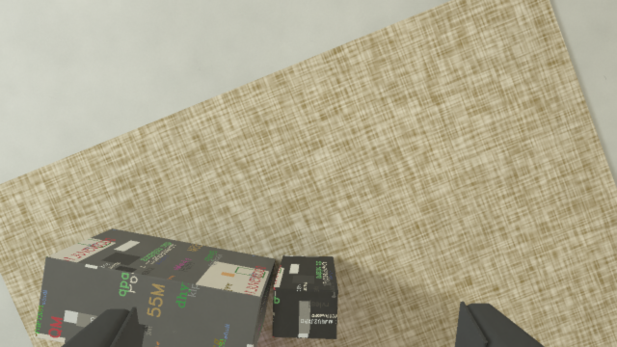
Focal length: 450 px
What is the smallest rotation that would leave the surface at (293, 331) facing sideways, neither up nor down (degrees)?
90
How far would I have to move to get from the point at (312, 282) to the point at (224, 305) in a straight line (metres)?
0.05
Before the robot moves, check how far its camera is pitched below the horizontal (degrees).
86
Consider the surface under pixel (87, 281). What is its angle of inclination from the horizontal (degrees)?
0
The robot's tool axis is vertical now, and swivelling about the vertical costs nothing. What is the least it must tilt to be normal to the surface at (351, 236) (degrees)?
0
